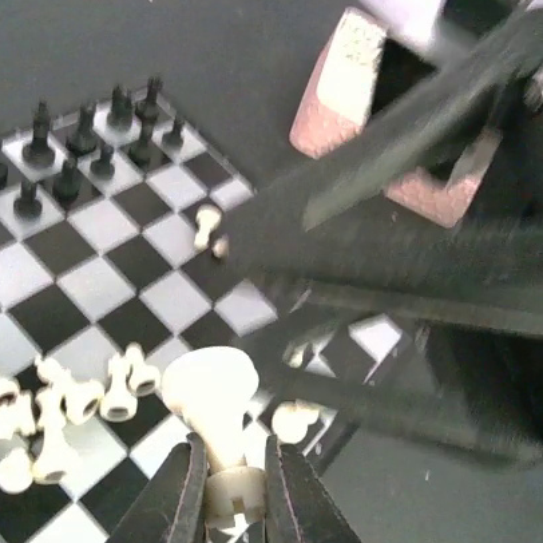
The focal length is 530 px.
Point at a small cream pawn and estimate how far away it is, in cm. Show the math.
Location: (118, 407)
Opposite edges: (115, 421), (128, 360)
Size in the image = sqrt((128 - 115)^2 + (421 - 360)^2) = 62 px
Real size: about 3.1 cm
Distance = focal length * real size / size in the image = 530 * 3.1 / 62 = 26.5 cm
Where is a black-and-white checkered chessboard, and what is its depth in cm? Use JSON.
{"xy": [91, 278], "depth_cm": 29.1}
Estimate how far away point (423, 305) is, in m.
0.09
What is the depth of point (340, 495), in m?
0.29
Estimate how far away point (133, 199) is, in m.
0.33
